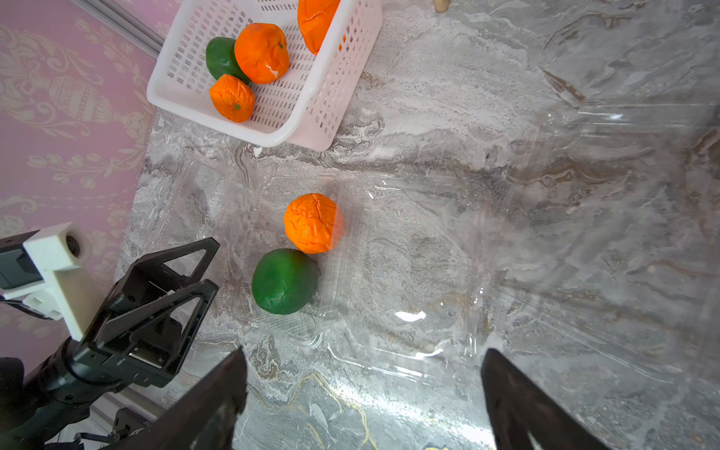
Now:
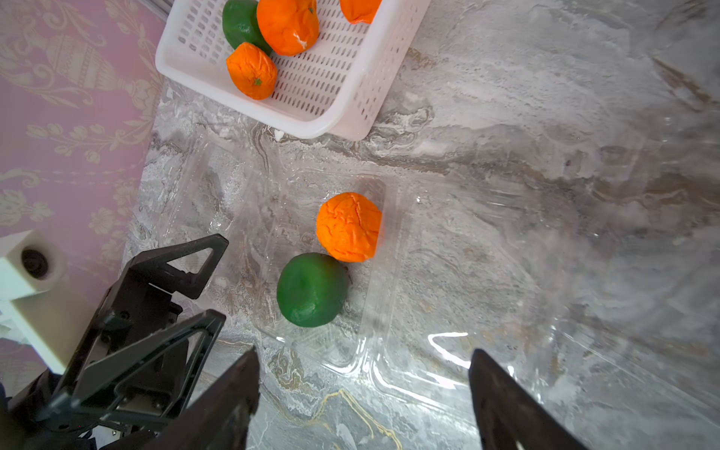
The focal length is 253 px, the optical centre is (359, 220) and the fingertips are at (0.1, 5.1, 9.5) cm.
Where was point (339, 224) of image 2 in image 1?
[301, 219]
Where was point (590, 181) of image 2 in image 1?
[504, 169]
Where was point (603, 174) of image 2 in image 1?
[514, 163]
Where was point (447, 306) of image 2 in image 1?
[399, 285]
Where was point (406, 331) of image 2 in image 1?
[367, 311]
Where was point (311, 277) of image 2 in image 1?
[280, 267]
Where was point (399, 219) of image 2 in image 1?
[358, 214]
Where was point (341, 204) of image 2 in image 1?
[303, 202]
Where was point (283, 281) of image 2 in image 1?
[257, 274]
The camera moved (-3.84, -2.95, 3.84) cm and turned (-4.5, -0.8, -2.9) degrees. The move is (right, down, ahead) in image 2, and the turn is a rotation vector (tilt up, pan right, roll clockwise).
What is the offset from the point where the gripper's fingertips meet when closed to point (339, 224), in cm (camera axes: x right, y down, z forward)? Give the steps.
In image 1: (301, 219)
Lens distortion: small
Corrected for the turn = (301, 219) rotated by (4.5, 0.8, 2.9) degrees = (305, 196)
Disparity in x = 305 - 339 = -34 px
Pixels from centre = 305 - 359 = -54 px
Depth = (focal length × move right - pixels from centre × move ahead) / disparity = (253 × (-3.84) - (-54) × 3.84) / (-34) = (-971.52 - (-207.36)) / (-34) = -764.16 / (-34) = 22.5 cm
Right of the camera = (x - centre x) × depth / focal length = (339 - 359) × 22.5 / 253 = -1.8 cm
Down from the camera = (y - centre y) × depth / focal length = (224 - 220) × 22.5 / 253 = 0.4 cm
Offset = (right, down, depth) - fingertips = (-1.8, 0.4, 22.5) - (0.1, 5.1, 9.5) = (-1.9, -4.7, 13.0) cm
Is that point where the fingertips would close? no
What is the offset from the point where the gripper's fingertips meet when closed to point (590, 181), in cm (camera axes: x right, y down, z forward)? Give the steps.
In image 1: (504, 169)
Lens distortion: small
Corrected for the turn = (504, 169) rotated by (4.5, 0.8, 2.9) degrees = (514, 155)
Disparity in x = 514 - 590 = -76 px
Pixels from centre = 514 - 359 = 155 px
Depth = (focal length × move right - pixels from centre × move ahead) / disparity = (253 × (-3.84) - 155 × 3.84) / (-76) = (-971.52 - 595.2) / (-76) = -1566.72 / (-76) = 20.6 cm
Right of the camera ≈ 18.8 cm
Down from the camera ≈ -3.0 cm
Offset = (right, down, depth) - fingertips = (18.8, -3.0, 20.6) - (0.1, 5.1, 9.5) = (18.7, -8.1, 11.1) cm
Is that point where the fingertips would close? no
